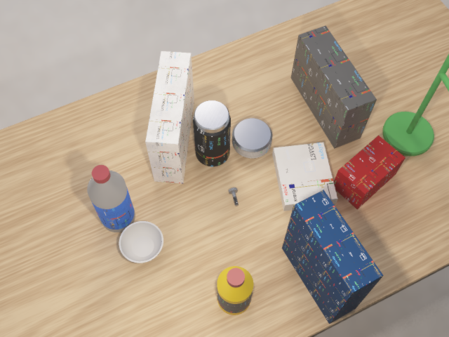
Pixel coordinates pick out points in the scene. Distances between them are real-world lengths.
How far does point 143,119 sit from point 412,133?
23.02 inches

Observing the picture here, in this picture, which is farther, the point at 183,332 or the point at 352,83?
the point at 352,83

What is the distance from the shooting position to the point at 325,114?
3.903ft

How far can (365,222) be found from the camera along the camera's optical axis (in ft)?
3.708

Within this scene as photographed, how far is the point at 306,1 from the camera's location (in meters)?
2.254

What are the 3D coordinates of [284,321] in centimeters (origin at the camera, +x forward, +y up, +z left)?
(103.6, -28.2, -11.0)

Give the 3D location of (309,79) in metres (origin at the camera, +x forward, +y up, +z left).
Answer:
(1.199, 0.189, -0.181)

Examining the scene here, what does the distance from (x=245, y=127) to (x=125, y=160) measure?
0.264 m

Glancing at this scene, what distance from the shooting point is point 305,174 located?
1.147 metres

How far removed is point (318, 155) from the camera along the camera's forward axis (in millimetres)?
1168

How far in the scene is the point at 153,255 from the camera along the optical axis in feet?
3.536

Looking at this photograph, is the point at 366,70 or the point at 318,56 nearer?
the point at 318,56

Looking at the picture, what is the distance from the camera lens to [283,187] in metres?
1.133

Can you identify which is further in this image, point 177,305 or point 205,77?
point 205,77

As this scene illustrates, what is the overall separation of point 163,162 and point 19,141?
34.8 centimetres

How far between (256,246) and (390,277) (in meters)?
0.262

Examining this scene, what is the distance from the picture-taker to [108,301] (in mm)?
1052
